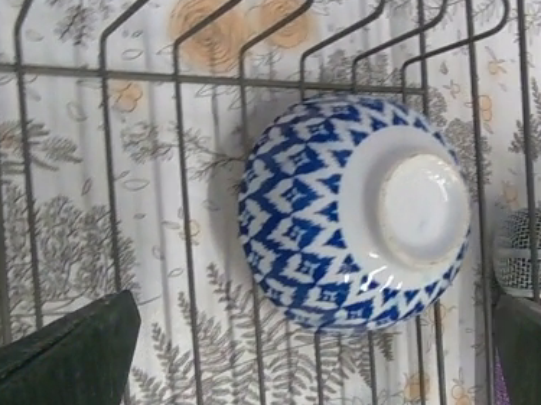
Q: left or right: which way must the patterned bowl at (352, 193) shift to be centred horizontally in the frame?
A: left
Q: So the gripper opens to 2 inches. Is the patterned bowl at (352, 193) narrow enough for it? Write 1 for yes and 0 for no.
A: 0
